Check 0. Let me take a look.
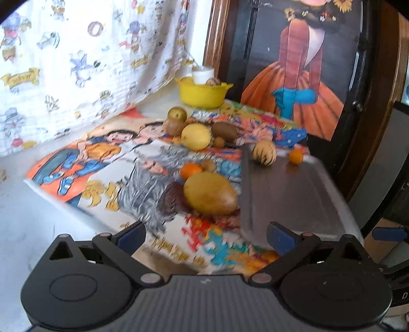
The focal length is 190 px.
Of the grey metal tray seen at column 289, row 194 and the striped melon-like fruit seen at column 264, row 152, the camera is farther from the striped melon-like fruit.
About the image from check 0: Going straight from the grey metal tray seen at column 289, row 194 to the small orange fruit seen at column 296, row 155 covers 4.9 in.
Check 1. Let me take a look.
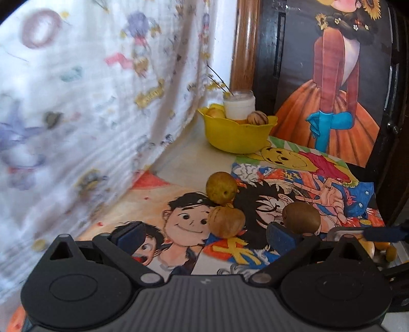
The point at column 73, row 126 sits 5.0 in from the camera.
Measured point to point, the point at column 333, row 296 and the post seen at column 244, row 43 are 25.1 in apart.
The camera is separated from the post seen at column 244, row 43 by 18.8 in.
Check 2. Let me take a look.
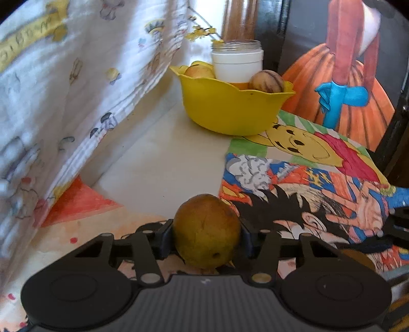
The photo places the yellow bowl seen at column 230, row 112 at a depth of 10.1 in.
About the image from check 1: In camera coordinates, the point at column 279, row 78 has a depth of 27.1 in.
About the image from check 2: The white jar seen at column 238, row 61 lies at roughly 9.0 in from the camera.
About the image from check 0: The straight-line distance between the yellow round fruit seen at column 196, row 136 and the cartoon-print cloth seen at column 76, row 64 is 10.8 in.
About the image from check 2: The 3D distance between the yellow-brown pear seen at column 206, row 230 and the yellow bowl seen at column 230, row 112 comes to 7.7 in.
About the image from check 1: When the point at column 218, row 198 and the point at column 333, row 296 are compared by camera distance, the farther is the point at column 218, row 198.
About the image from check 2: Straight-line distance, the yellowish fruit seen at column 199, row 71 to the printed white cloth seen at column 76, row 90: 8.1 in.
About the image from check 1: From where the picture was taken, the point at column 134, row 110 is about 8.0 in away.
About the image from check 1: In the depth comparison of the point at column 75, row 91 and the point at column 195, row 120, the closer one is the point at column 75, row 91.
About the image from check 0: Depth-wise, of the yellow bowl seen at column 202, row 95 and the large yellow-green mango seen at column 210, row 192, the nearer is the large yellow-green mango.
